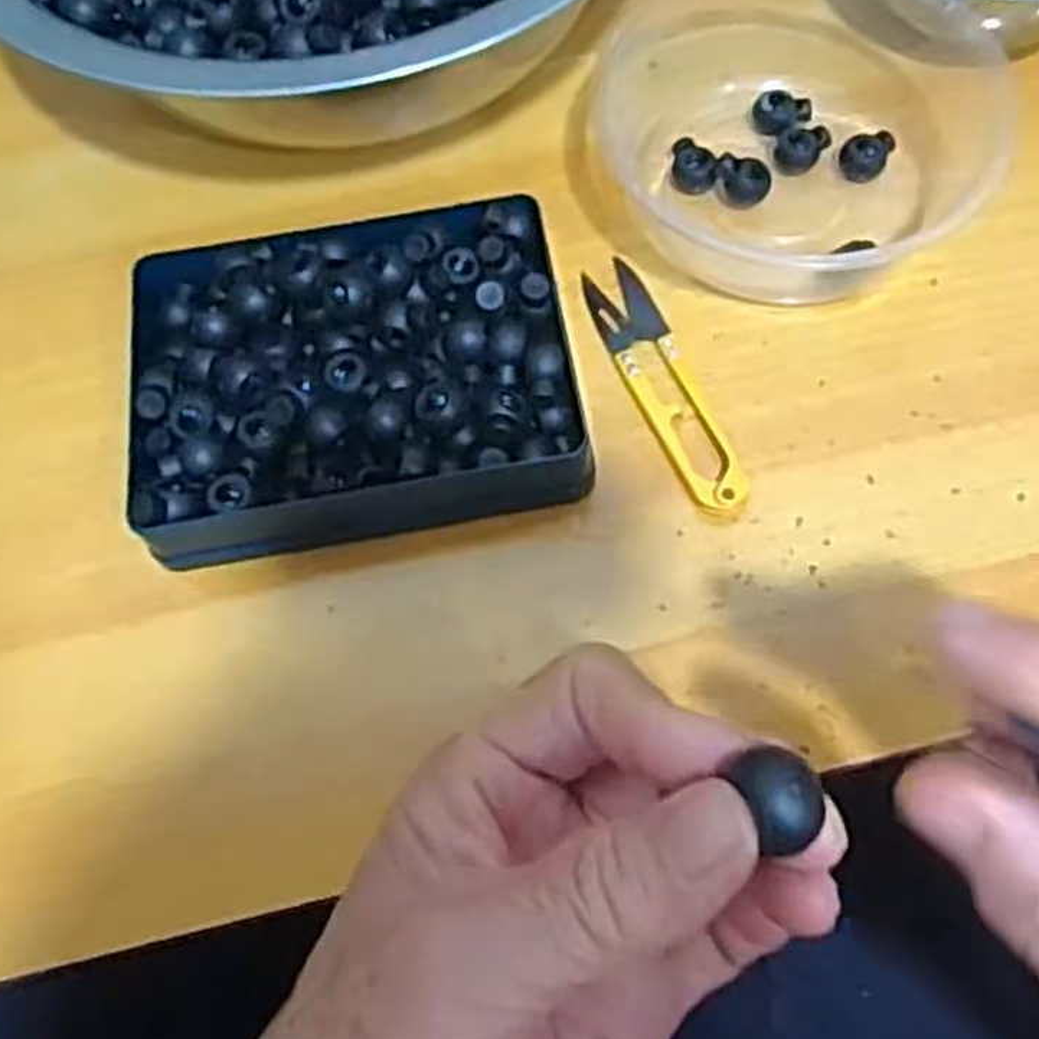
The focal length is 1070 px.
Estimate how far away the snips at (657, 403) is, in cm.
37.7
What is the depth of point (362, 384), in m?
0.347
